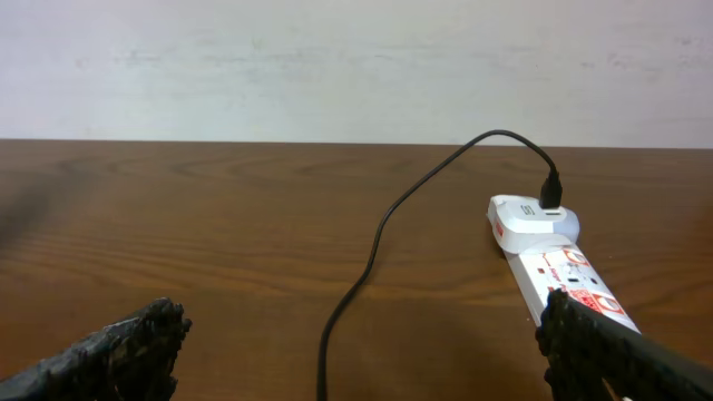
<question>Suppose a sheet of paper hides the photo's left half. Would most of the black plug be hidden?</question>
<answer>no</answer>
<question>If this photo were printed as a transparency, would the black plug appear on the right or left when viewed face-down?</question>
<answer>left</answer>
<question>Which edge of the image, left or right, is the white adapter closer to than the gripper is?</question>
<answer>right</answer>
